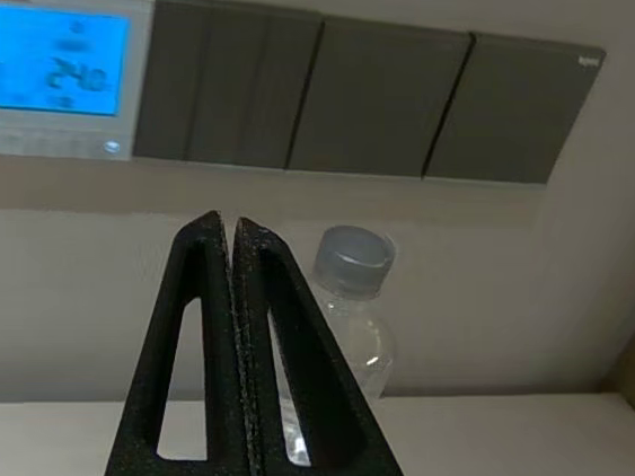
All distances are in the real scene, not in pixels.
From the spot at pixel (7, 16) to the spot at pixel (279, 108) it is 144 millimeters.
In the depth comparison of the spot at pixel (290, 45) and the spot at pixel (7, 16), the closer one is the spot at pixel (7, 16).
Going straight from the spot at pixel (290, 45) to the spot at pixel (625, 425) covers 396 millimeters.
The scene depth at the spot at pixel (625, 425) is 587 millimeters.
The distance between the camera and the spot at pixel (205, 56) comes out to 361 millimeters.
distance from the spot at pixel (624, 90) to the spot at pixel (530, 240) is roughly 108 millimeters
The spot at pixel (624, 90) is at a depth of 469 millimeters.
